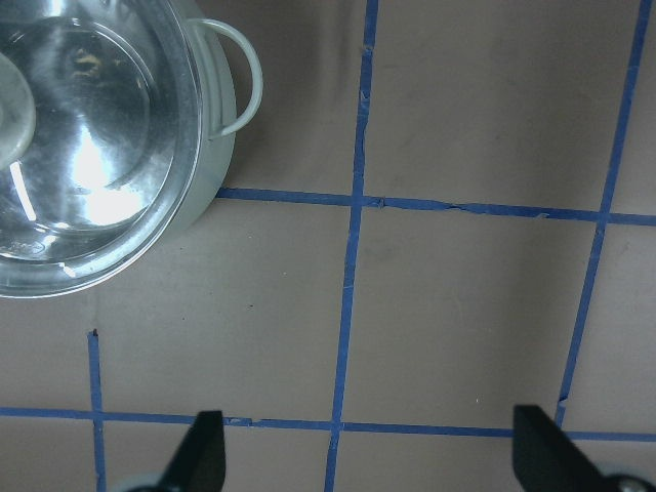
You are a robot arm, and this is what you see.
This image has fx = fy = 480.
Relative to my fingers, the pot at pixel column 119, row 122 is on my left.
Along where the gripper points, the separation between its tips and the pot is 225 millimeters.
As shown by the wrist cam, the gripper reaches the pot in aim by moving up.
